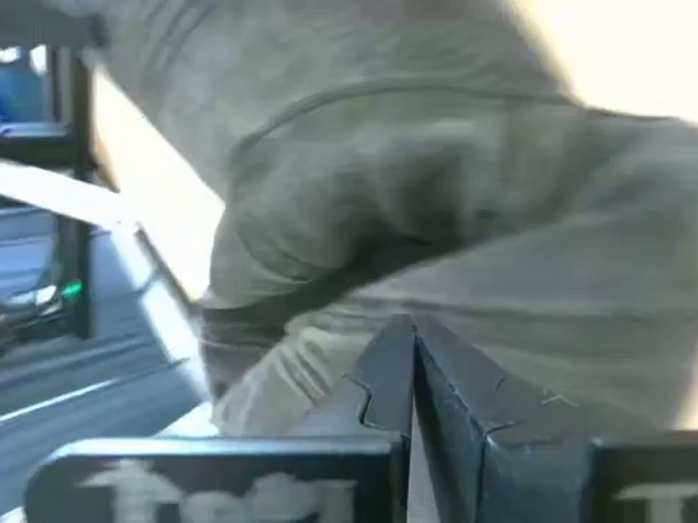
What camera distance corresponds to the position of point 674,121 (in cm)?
11.5

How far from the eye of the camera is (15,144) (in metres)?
0.43

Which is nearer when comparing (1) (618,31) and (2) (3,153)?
(1) (618,31)

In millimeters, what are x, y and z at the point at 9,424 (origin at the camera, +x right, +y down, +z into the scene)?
(-1613, 780, 2322)

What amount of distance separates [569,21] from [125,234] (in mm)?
411

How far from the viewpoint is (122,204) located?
1.437 feet

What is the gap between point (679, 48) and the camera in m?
0.11

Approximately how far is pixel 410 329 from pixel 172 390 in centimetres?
290.5

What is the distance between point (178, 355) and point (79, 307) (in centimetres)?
249.0

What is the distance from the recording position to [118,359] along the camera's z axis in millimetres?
2798

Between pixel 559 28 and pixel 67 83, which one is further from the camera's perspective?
pixel 67 83

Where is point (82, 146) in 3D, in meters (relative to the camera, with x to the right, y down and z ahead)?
(-0.258, -0.112, 0.471)

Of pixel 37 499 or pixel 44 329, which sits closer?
pixel 37 499

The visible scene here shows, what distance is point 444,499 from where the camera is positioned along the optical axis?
79 mm

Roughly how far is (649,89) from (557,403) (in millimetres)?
98

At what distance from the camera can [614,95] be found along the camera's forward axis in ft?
0.41

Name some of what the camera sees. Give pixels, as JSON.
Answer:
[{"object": "crown cloth", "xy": [391, 298]}]

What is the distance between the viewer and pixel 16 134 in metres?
0.43
